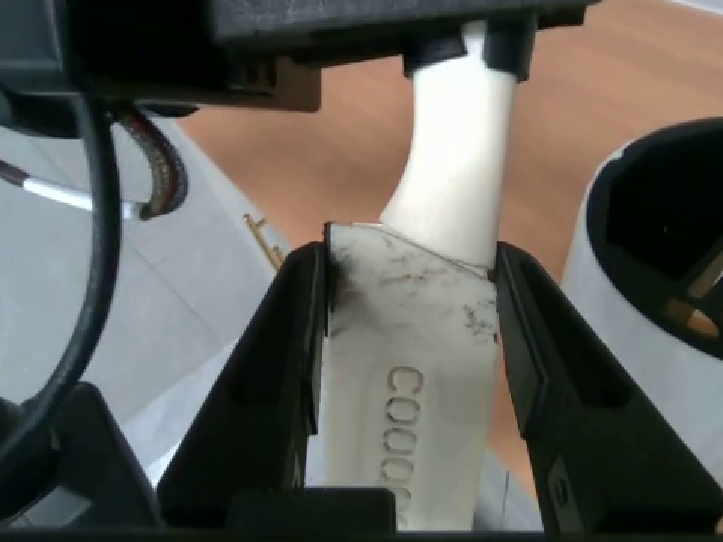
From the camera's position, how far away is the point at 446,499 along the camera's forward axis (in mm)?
132

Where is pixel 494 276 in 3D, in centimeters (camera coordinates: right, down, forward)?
(3.5, 0.1, 12.8)

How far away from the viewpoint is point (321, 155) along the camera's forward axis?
2.098ft

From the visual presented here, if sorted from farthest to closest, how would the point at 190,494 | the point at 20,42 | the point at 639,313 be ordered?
the point at 639,313 > the point at 20,42 > the point at 190,494

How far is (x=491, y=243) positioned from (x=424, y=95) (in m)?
0.04

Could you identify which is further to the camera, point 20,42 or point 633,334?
point 633,334

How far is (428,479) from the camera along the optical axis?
13.2 cm

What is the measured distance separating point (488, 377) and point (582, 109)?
22.39 inches

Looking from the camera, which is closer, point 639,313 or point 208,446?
point 208,446

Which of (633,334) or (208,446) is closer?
(208,446)

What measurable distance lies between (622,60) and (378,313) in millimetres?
682

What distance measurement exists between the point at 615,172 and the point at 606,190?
11 mm

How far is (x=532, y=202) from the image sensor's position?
513 millimetres

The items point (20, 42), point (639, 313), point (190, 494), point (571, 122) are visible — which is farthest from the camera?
point (571, 122)

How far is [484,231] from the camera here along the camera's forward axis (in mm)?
126

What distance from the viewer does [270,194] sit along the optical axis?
2.003ft

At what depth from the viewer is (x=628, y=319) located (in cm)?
20.0

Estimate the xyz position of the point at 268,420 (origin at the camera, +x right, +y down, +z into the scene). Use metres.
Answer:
(-0.015, 0.024, 0.080)

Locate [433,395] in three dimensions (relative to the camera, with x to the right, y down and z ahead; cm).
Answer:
(1.9, 3.3, 12.9)

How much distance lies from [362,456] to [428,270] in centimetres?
5.3

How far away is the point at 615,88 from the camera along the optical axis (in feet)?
1.99

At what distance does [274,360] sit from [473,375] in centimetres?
5.8

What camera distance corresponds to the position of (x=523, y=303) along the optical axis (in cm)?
10.9
